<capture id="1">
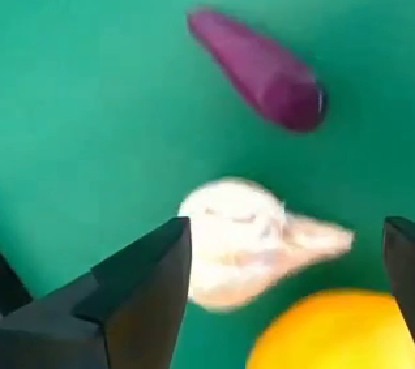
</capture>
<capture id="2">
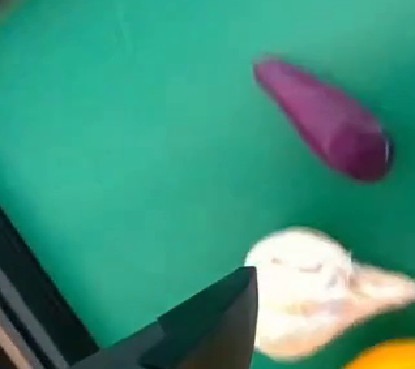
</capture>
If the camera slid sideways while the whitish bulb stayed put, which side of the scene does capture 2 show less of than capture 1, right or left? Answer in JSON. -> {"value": "right"}
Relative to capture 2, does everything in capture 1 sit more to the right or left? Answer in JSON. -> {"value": "left"}
